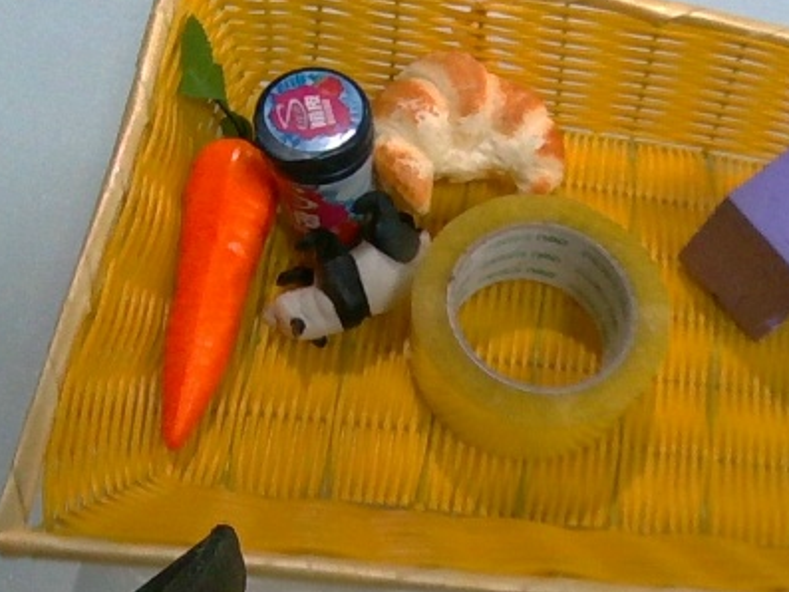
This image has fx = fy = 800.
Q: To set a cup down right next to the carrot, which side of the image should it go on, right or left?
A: left
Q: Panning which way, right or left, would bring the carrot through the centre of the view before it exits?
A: left
